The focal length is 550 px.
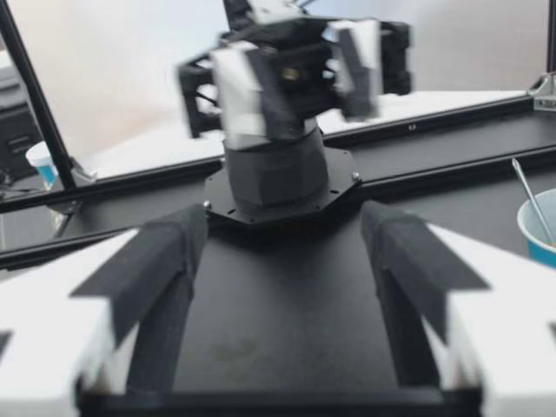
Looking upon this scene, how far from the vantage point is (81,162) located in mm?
875

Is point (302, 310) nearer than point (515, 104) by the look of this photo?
Yes

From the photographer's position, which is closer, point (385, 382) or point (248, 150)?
point (385, 382)

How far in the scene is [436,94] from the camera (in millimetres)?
917

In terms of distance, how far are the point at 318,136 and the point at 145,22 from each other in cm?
33.7

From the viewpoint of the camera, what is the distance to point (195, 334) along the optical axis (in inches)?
20.50

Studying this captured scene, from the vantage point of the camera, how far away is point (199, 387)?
1.504 feet

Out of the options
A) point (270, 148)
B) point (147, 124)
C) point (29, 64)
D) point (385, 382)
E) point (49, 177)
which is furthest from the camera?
point (49, 177)

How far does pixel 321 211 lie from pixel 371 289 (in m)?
0.145

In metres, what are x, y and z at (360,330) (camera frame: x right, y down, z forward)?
(0.075, 0.100, 0.486)

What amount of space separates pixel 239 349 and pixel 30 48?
55.4cm

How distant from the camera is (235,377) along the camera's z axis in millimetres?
462

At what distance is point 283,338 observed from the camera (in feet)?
1.621

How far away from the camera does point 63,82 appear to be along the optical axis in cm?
81.6

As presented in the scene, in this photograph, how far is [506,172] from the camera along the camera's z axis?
692mm

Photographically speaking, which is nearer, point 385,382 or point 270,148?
point 385,382

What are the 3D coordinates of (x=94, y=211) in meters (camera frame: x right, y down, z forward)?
(-0.261, -0.007, 0.800)

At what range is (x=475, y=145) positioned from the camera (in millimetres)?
771

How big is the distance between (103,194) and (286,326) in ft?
1.493

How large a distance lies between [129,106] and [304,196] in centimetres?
35.8

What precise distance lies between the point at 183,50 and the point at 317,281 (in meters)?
0.462

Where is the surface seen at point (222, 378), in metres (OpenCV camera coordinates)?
(-0.044, 0.136, 0.464)

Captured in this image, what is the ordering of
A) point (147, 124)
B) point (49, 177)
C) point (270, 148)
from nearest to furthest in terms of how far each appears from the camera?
point (270, 148), point (147, 124), point (49, 177)
